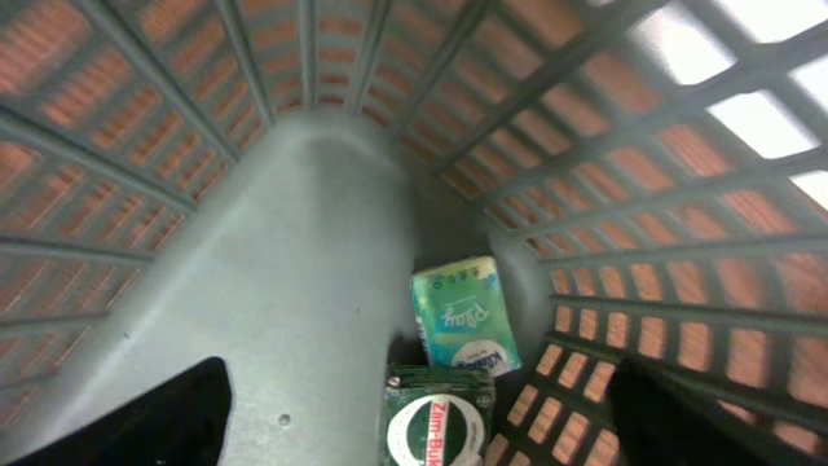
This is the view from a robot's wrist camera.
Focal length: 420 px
[request] Before grasping the teal packet at (458, 303), should you move the gripper right?
[reply] yes
[request] Moving forward 0.08m along where it's aimed, does the hand stay short of the teal packet at (458, 303)?
[reply] yes
